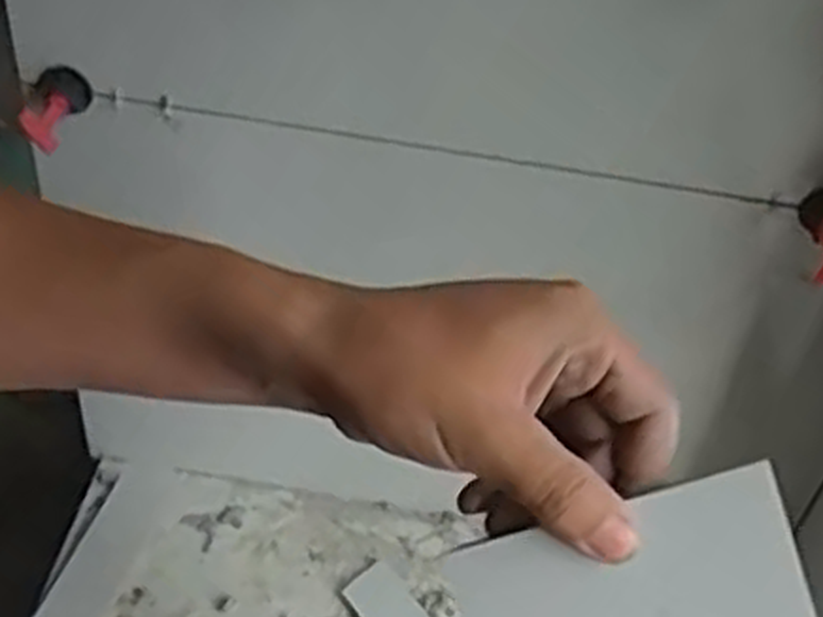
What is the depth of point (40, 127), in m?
0.65
